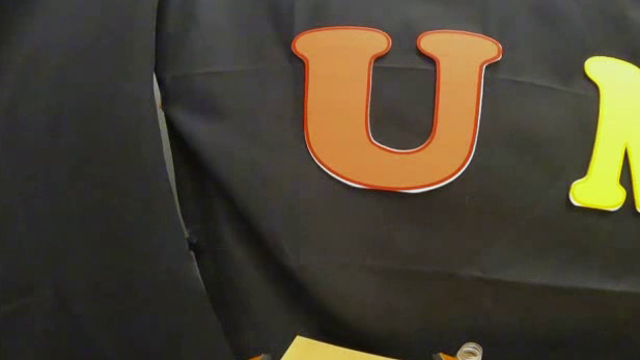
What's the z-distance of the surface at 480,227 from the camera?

444 mm or so.

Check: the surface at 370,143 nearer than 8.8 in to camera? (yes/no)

No

